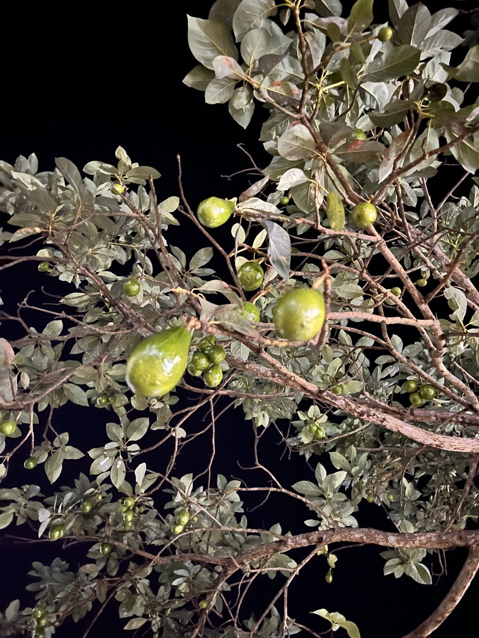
1. Answer this for the image: the green leaf at 278,248 closer to the camera than the pear-shaped avocado at 158,362?
A) Yes
B) No
B) No
2. Tell me how far into the scene the unripe fruit at 299,313 sits, measured from the camera.
A) 0.41 m
B) 0.78 m
B) 0.78 m
3. Camera distance of point 430,61?
A) 1.82 m
B) 3.17 m
C) 5.54 m
D) 1.04 m
D) 1.04 m
4. At what distance from the camera does point 224,49 appear?
A) 1.00 m
B) 2.03 m
A) 1.00 m
5. Kindly provide the distance between point 331,1 and the pear-shaped avocado at 158,362.
A) 0.30 m
B) 2.79 m
C) 1.32 m
D) 0.63 m
D) 0.63 m
6. Which has more distance from the camera: point 10,200 or point 331,1?
A) point 331,1
B) point 10,200
B) point 10,200
7. how far is it the green leaf at 278,248 to the unripe fruit at 299,313
A) 0.52 m
B) 0.32 m
C) 0.19 m
D) 0.12 m
C) 0.19 m
